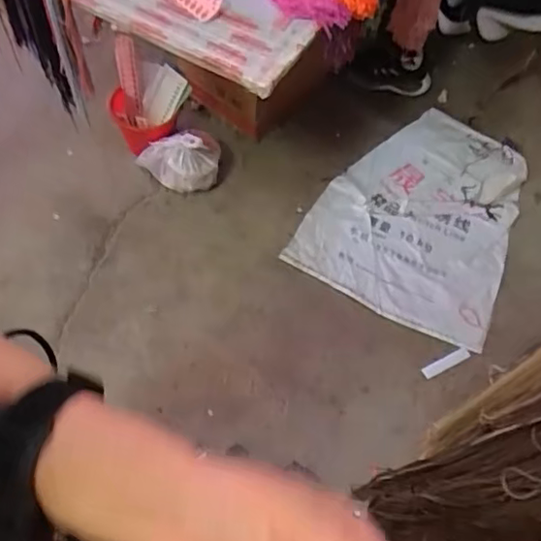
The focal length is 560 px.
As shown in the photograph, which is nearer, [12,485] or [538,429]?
[12,485]

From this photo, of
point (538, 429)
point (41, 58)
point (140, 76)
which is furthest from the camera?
point (140, 76)

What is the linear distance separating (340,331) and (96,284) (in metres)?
0.64

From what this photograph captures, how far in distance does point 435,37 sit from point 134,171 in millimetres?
1009

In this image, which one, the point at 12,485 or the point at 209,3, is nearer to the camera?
the point at 12,485

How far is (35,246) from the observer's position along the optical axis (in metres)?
1.51

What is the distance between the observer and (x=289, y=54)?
0.98 metres

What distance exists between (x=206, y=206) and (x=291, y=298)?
1.193 ft

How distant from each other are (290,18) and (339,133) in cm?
67.6

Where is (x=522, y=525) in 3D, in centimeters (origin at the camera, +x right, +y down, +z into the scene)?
(16.6, 17.0, 38.5)

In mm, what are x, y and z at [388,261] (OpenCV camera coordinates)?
(298, -22, 1487)

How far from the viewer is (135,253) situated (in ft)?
4.89

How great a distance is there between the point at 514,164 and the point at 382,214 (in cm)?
39.7

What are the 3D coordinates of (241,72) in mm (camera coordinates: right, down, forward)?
(-51, -336, 979)

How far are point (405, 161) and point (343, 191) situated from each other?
201 millimetres

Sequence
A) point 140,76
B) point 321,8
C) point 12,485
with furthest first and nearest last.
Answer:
point 140,76, point 321,8, point 12,485

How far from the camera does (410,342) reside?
1368 millimetres

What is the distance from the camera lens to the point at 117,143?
5.357 feet

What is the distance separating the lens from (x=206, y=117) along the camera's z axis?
175.7 cm

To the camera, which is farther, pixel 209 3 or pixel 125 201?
pixel 125 201

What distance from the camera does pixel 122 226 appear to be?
1518 millimetres

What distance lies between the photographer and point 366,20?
1.08m

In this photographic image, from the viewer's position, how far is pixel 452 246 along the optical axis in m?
1.48
